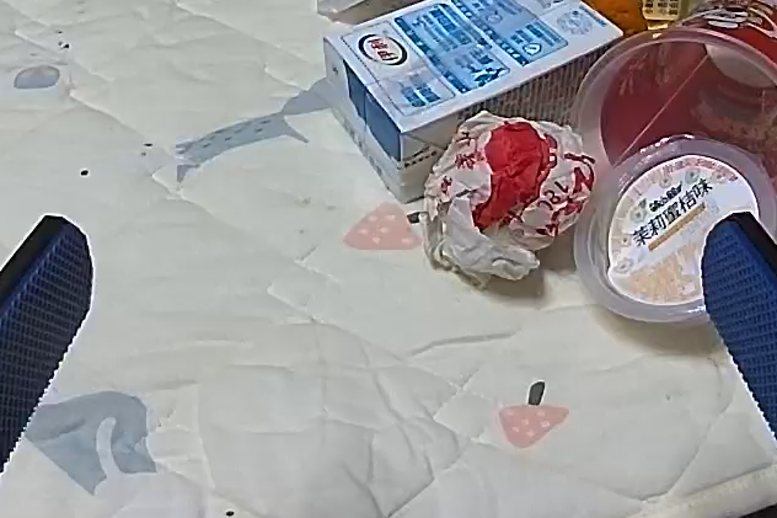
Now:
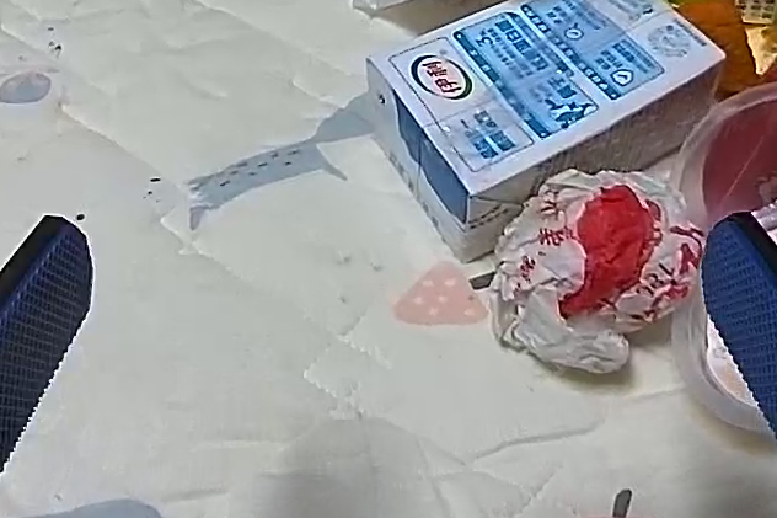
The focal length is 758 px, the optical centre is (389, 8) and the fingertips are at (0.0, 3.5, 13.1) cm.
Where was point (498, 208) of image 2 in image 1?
[427, 149]
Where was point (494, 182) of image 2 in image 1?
[421, 124]
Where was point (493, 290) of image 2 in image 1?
[424, 217]
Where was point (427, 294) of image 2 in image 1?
[371, 226]
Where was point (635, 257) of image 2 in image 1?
[533, 175]
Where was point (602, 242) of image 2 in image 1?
[505, 161]
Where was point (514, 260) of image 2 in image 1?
[437, 184]
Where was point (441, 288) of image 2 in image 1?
[383, 222]
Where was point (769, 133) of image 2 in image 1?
[671, 102]
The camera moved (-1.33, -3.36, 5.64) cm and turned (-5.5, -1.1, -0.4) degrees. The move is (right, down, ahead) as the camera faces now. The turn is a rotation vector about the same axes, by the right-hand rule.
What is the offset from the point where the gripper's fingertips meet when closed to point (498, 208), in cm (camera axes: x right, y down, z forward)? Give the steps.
In image 1: (427, 149)
Lens distortion: small
With the camera's turn undone = (427, 149) rotated by (5.5, 1.1, 0.4) degrees = (440, 75)
Parallax in y = 75 − 208 = -133 px
Pixels from centre = 75 − 8 = 67 px
Depth = (focal length × move down − pixels from centre × move ahead) ÷ parallax = (758 × (-3.36) − 67 × 5.64) ÷ (-133) = (-2546.88 − 377.88) ÷ (-133) = -2924.76 ÷ (-133) = 22.0 cm
Right of the camera ≈ 3.3 cm
Down from the camera ≈ 6.0 cm
Offset = (right, down, depth) − fingertips = (3.3, 6.0, 22.0) − (0.0, 3.5, 13.1) = (3.3, 2.5, 8.9) cm
Between the fingers? no
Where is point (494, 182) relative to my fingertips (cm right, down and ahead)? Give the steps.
In image 1: (421, 124)
Lens distortion: small
With the camera's turn undone = (421, 124) rotated by (5.5, 1.1, 0.4) degrees = (435, 51)
Parallax in y = 51 − 182 = -131 px
Pixels from centre = 51 − 8 = 43 px
Depth = (focal length × move down − pixels from centre × move ahead) ÷ parallax = (758 × (-3.36) − 43 × 5.64) ÷ (-131) = (-2546.88 − 242.52) ÷ (-131) = -2789.4 ÷ (-131) = 21.3 cm
Right of the camera = (x − centre x) × depth ÷ focal length = (494 − 389) × 21.3 ÷ 758 = 3.0 cm
Down from the camera = (y − centre y) × depth ÷ focal length = (182 − 8) × 21.3 ÷ 758 = 4.9 cm
Offset = (right, down, depth) − fingertips = (3.0, 4.9, 21.3) − (0.0, 3.5, 13.1) = (3.0, 1.4, 8.2) cm
Between the fingers? no
